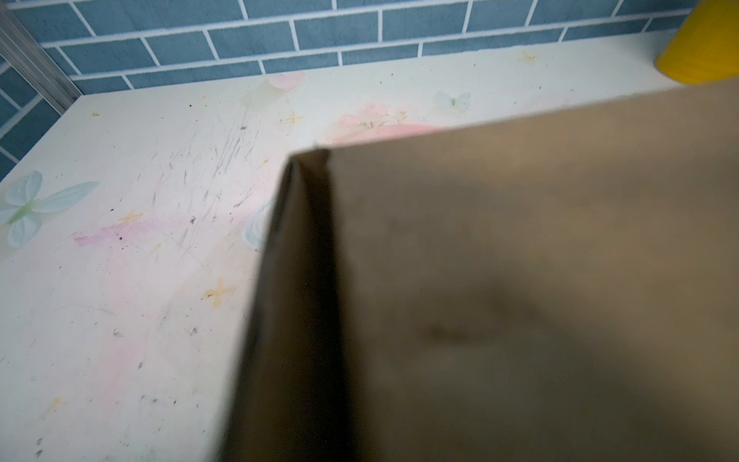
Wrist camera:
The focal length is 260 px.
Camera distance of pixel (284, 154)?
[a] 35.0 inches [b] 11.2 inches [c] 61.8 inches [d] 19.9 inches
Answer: [b] 11.2 inches
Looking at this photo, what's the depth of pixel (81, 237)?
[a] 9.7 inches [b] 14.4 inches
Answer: [a] 9.7 inches
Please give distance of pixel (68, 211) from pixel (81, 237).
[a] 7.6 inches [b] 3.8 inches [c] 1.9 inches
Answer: [c] 1.9 inches
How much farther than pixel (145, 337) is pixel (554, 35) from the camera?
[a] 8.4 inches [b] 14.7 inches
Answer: [a] 8.4 inches
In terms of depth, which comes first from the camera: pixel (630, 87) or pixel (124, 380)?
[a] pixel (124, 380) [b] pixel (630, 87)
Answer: [a] pixel (124, 380)
